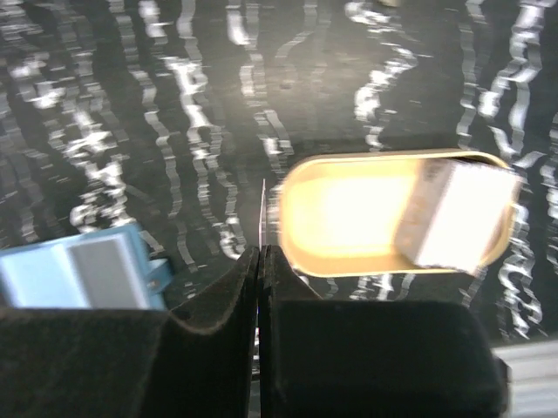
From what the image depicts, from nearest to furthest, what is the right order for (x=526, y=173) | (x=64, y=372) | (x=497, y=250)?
(x=64, y=372)
(x=497, y=250)
(x=526, y=173)

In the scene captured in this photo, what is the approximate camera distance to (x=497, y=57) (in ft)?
0.94

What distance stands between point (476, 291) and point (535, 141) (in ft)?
0.50

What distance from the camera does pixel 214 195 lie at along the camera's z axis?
323 mm

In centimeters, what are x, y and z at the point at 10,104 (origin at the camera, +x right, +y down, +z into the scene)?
(-24.3, -9.7, 30.6)

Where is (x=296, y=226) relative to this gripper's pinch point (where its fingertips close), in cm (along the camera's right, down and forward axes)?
(2.4, -0.3, 17.5)

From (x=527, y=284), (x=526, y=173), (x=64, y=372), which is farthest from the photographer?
(x=527, y=284)

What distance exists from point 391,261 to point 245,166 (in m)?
0.16

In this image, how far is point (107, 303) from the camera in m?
0.34

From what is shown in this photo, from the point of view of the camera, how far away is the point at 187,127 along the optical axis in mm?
307

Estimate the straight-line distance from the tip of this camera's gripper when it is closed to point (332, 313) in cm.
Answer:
11.6

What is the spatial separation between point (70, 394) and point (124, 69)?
323mm

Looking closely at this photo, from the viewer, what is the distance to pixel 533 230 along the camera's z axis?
32.4cm

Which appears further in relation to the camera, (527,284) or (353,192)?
(527,284)

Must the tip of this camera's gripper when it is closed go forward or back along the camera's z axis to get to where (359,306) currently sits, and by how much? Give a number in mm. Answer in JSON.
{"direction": "back", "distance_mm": 115}

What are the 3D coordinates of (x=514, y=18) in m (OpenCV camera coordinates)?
(0.192, -0.159, 0.278)

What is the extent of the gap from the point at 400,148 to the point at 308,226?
4.32 inches

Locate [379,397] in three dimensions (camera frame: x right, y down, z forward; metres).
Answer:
(0.009, 0.016, 0.029)

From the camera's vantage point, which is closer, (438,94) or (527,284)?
(438,94)

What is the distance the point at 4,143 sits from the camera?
0.32 meters

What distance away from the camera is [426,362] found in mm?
31

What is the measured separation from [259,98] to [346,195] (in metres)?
0.12

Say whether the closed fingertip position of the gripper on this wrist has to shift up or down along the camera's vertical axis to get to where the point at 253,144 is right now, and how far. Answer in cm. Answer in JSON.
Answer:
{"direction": "up", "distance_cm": 7.8}

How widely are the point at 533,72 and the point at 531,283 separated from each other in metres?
0.20

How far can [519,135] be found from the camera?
30.1cm

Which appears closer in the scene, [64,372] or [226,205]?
[64,372]

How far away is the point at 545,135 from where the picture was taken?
0.30 metres
